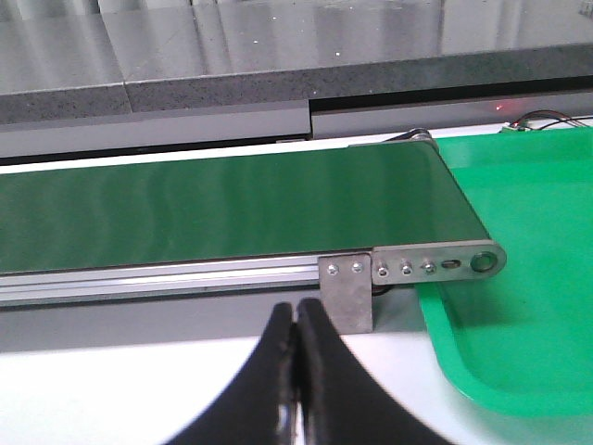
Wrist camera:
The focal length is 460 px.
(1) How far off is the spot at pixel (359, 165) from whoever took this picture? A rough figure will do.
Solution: approx. 378 mm
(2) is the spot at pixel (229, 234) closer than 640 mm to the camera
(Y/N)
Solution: Y
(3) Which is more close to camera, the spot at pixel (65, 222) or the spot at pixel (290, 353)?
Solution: the spot at pixel (290, 353)
